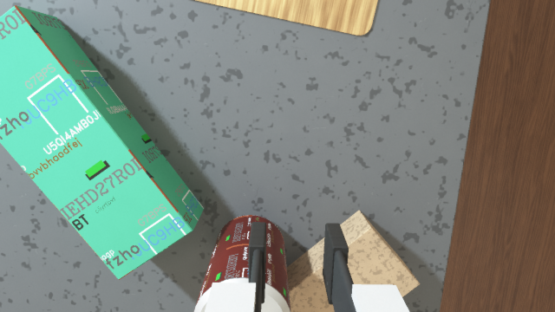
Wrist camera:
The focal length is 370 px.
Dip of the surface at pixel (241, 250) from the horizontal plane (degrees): 90
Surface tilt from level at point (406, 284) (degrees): 0
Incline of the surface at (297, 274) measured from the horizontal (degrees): 90
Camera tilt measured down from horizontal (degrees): 78
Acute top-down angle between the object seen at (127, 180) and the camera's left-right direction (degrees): 56
